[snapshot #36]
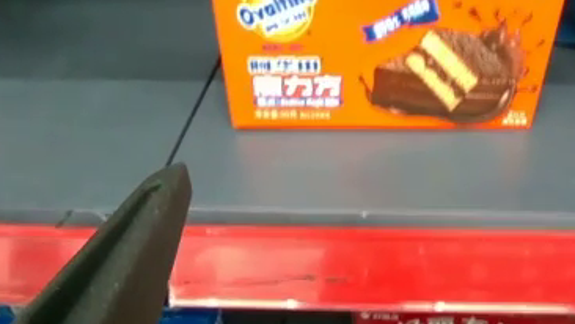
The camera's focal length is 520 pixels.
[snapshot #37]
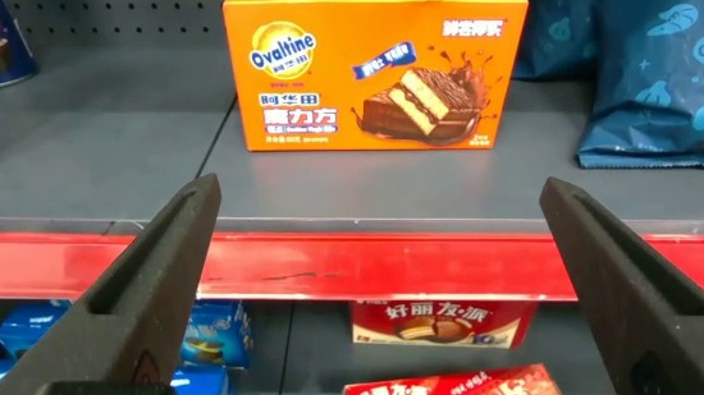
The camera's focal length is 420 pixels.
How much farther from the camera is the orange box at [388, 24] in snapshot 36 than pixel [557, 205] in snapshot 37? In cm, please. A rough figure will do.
16 centimetres.
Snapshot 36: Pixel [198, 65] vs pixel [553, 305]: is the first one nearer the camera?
No.
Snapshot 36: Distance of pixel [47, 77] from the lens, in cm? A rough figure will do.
39 centimetres.
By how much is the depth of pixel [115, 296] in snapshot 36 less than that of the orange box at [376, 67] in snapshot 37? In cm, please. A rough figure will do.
19 centimetres.
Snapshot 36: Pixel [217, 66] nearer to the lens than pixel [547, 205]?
No.
